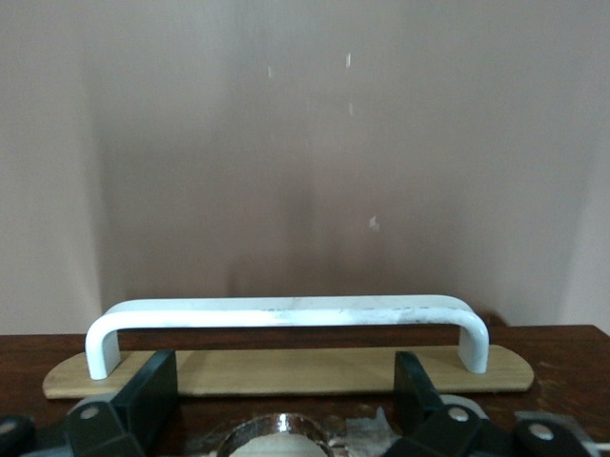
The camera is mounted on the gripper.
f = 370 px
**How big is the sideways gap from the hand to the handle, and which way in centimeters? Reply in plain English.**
From here, 3.7 centimeters right.

